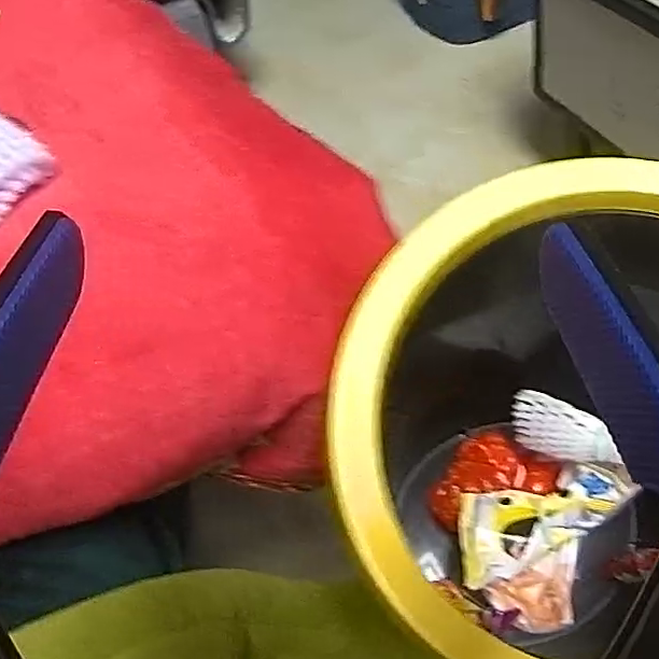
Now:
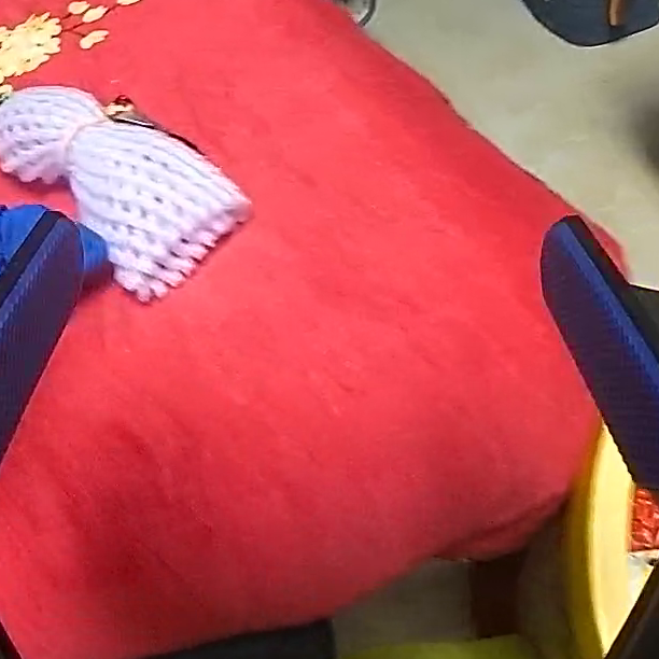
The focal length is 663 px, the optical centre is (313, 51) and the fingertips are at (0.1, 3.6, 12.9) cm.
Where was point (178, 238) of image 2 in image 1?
out of view
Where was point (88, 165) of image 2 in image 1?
out of view
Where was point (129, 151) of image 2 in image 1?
out of view
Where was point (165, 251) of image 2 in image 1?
out of view
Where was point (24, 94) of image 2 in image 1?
out of view
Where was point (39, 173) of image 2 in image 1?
out of view
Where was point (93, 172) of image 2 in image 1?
out of view
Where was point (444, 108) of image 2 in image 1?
[235, 82]
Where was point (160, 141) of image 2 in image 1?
out of view
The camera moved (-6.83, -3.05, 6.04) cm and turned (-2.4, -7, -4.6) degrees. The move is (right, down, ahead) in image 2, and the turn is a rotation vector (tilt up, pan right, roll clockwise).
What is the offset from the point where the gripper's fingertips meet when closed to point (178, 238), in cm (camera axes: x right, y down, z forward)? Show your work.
Match in image 1: out of view, so can't triangulate
Depth ≈ 23.8 cm
Right of the camera ≈ -5.0 cm
Down from the camera ≈ 7.0 cm
Offset = (right, down, depth) - fingertips = (-5.0, 7.0, 23.8) - (0.1, 3.6, 12.9) = (-5.1, 3.4, 10.9) cm
Between the fingers? no
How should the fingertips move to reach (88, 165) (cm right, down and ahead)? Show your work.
Match in image 1: out of view, so can't triangulate
Depth ≈ 26.1 cm
Right of the camera ≈ -9.3 cm
Down from the camera ≈ 4.7 cm
Offset = (right, down, depth) - fingertips = (-9.3, 4.7, 26.1) - (0.1, 3.6, 12.9) = (-9.4, 1.1, 13.2) cm
Between the fingers? no
